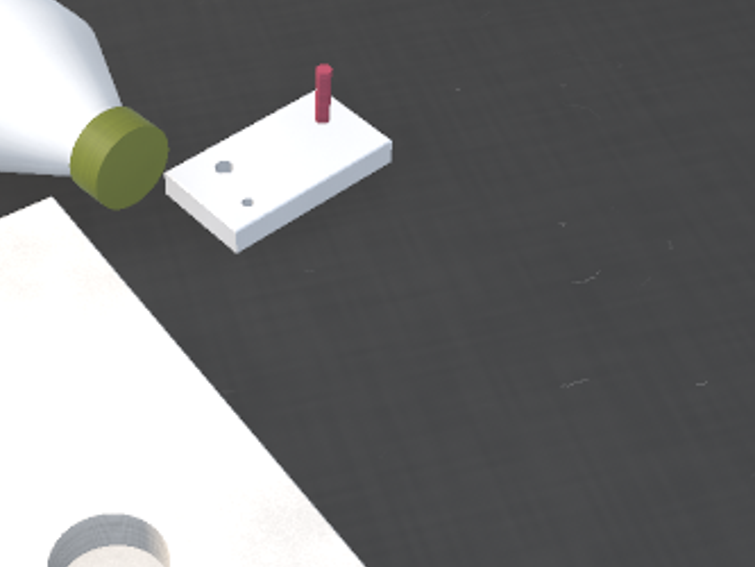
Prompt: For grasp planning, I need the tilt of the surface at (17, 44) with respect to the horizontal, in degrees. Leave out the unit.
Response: 29

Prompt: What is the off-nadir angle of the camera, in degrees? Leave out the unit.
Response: 44

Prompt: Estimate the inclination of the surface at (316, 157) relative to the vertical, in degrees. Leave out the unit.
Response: 90

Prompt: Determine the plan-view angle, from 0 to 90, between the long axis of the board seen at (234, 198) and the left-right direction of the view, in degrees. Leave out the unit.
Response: 43

